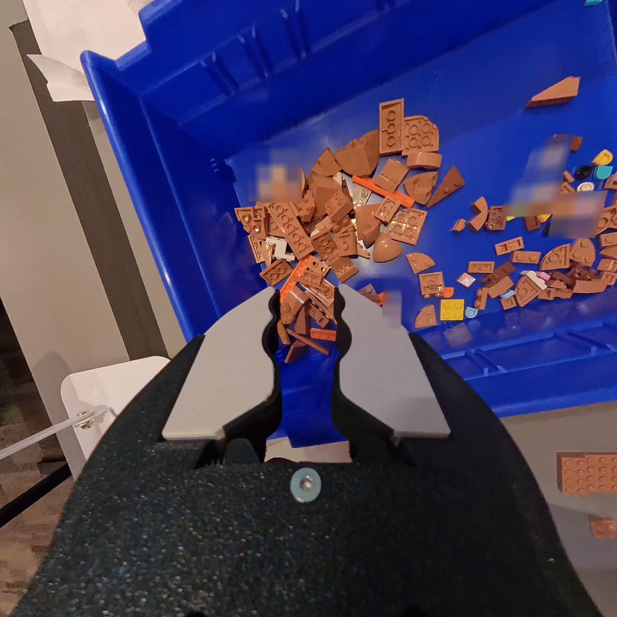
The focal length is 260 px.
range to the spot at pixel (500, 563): 0.04 m
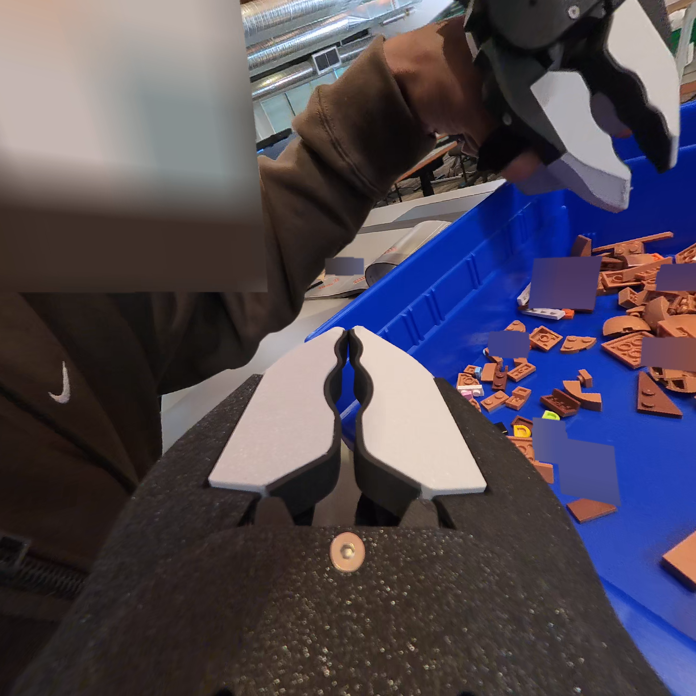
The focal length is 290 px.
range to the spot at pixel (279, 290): 0.27 m
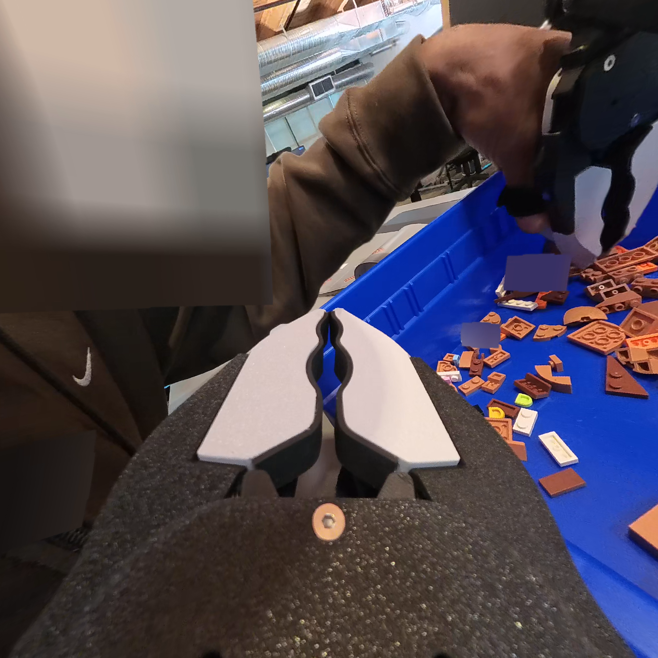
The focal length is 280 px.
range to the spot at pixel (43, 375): 0.18 m
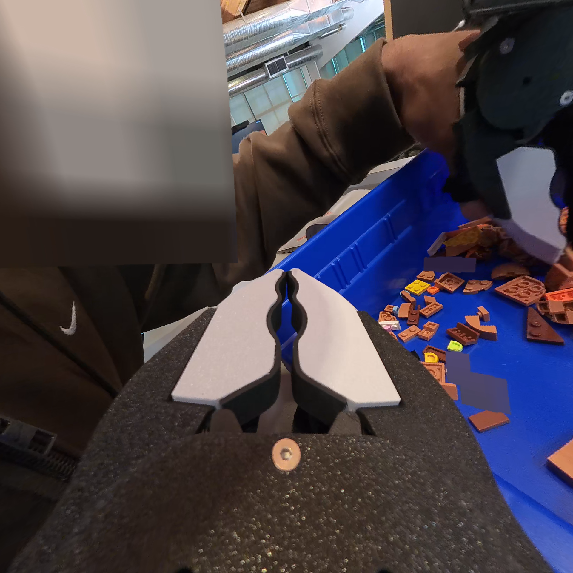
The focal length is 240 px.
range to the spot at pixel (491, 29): 0.12 m
